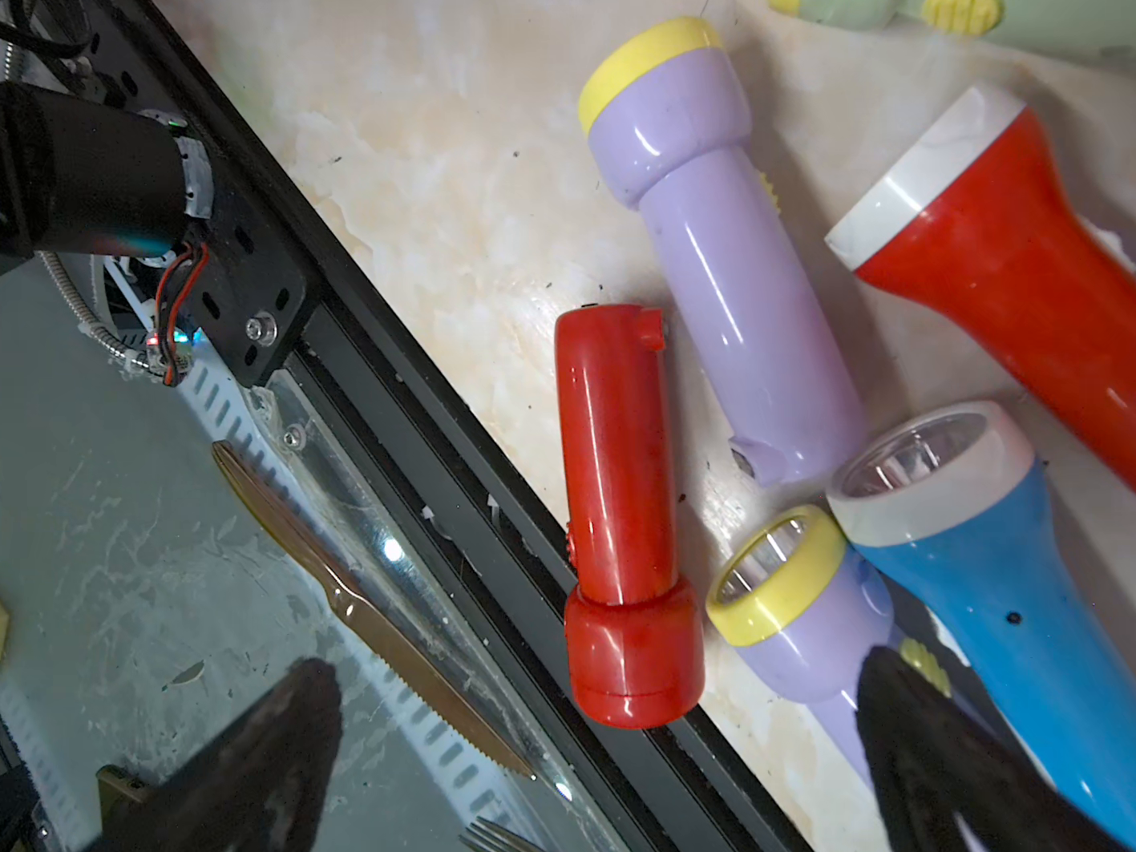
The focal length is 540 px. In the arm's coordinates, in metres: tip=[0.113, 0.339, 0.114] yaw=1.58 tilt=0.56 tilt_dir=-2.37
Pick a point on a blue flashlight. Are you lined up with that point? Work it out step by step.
Blue flashlight: pixel (940, 499)
Going straight down, the gripper lands at: (718, 515)
Gap right in the picture: about 0.059 m
Gap up in the picture: about 0.024 m
Picture right, in the arm's axes = (cos(yaw), sin(yaw)) = (cos(1.58), sin(1.58)) = (-0.009, 1.000)
Picture up, in the arm's axes = (-sin(yaw), cos(yaw)) = (-1.000, -0.009)
Move = gap right * picture right + gap up * picture up = 0.059 * (-0.009, 1.000) + 0.024 * (-1.000, -0.009) = (-0.025, 0.059) m
New position = tip + move = (0.113, 0.339) + (-0.025, 0.059) = (0.088, 0.398) m
Distance to move = sqrt((-0.025)^2 + 0.059^2) = 0.064 m
Lined up (within 0.02 m)? 0.064 >= 0.02, so no
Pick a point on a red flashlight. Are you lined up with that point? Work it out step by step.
Red flashlight: pixel (630, 612)
Going straight down, the gripper lands at: (718, 515)
Gap right in the picture: about -0.019 m
Gap up in the picture: about -0.022 m
Picture right, in the arm's axes = (cos(yaw), sin(yaw)) = (cos(1.58), sin(1.58)) = (-0.009, 1.000)
Picture up, in the arm's axes = (-sin(yaw), cos(yaw)) = (-1.000, -0.009)
Move = gap right * picture right + gap up * picture up = -0.019 * (-0.009, 1.000) + (-0.022) * (-1.000, -0.009) = (0.022, -0.019) m
New position = tip + move = (0.113, 0.339) + (0.022, -0.019) = (0.135, 0.320) m
Distance to move = sqrt(0.022^2 + (-0.019)^2) = 0.029 m
Lined up (within 0.02 m)? 0.029 >= 0.02, so no
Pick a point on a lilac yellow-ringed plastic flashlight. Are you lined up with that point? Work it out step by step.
Lilac yellow-ringed plastic flashlight: pixel (662, 102)
Going straight down, the gripper lands at: (718, 515)
Gap right in the picture: about -0.007 m
Gap up in the picture: about 0.115 m
Picture right, in the arm's axes = (cos(yaw), sin(yaw)) = (cos(1.58), sin(1.58)) = (-0.009, 1.000)
Picture up, in the arm's axes = (-sin(yaw), cos(yaw)) = (-1.000, -0.009)
Move = gap right * picture right + gap up * picture up = -0.007 * (-0.009, 1.000) + 0.115 * (-1.000, -0.009) = (-0.115, -0.008) m
New position = tip + move = (0.113, 0.339) + (-0.115, -0.008) = (-0.002, 0.331) m
Distance to move = sqrt((-0.115)^2 + (-0.008)^2) = 0.115 m
Lined up (within 0.02 m)? 0.115 >= 0.02, so no
